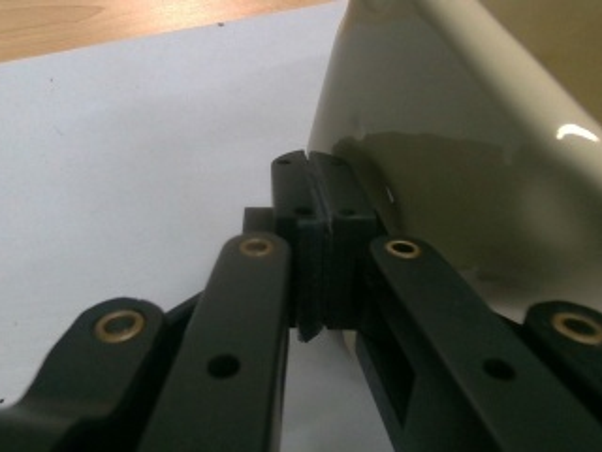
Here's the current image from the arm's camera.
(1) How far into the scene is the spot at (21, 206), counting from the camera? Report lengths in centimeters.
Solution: 14.6
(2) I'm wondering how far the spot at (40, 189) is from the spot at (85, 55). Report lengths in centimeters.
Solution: 7.5
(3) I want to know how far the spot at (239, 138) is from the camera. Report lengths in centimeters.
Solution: 17.6
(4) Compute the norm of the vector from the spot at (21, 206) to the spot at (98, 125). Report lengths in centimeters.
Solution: 4.6
